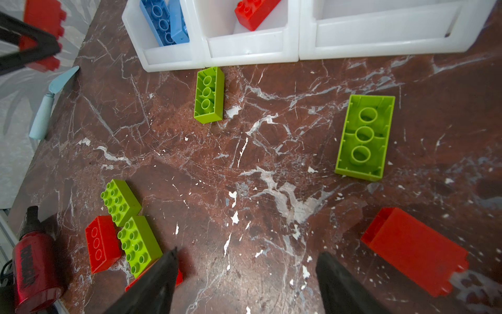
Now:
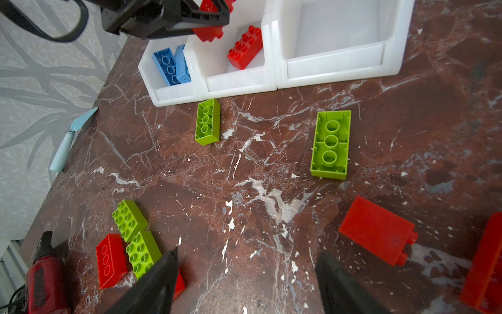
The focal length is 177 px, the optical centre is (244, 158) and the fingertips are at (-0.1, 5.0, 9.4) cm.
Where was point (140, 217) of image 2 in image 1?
[132, 200]
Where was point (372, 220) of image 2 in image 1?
[407, 235]
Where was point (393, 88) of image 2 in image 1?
[448, 69]
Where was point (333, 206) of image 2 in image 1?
[356, 210]
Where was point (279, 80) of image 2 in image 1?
[303, 49]
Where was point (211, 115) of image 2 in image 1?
[213, 87]
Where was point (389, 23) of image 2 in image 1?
out of view
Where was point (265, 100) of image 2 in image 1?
[280, 73]
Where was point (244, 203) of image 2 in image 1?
[250, 196]
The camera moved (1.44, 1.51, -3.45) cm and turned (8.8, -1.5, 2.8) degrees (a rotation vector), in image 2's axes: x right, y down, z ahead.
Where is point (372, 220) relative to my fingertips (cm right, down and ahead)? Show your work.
In image 1: (407, 235)
Lens distortion: small
Corrected for the turn = (407, 235) rotated by (-8.8, 1.5, -2.8) degrees = (435, 263)
Parallax in x = 435 - 372 = 63 px
Pixels from centre = 435 - 244 = 191 px
Depth = (focal length * move right - pixels from centre * move ahead) / parallax = (177 * 1.44 - 191 * (-3.45)) / 63 = (254.88 - (-658.95)) / 63 = 913.83 / 63 = 14.5 cm
Right of the camera: about 10.6 cm
Down from the camera: about 4.8 cm
From the fingertips = (right, down, depth) - fingertips = (10.6, 4.8, 14.5) - (-0.1, 5.0, 9.4) = (10.7, -0.2, 5.1) cm
If I closed now, would that point be between the fingertips? no
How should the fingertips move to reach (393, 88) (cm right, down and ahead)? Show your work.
In image 1: (448, 69)
Lens distortion: small
Corrected for the turn = (448, 69) rotated by (-8.8, 1.5, -2.8) degrees = (441, 89)
Parallax in x = 441 - 393 = 48 px
Pixels from centre = 441 - 244 = 197 px
Depth = (focal length * move right - pixels from centre * move ahead) / parallax = (177 * 1.44 - 197 * (-3.45)) / 48 = (254.88 - (-679.65)) / 48 = 934.53 / 48 = 19.5 cm
Right of the camera: about 16.5 cm
Down from the camera: about -7.2 cm
From the fingertips = (right, down, depth) - fingertips = (16.5, -7.2, 19.5) - (-0.1, 5.0, 9.4) = (16.6, -12.2, 10.1) cm
If I closed now, would that point be between the fingertips? no
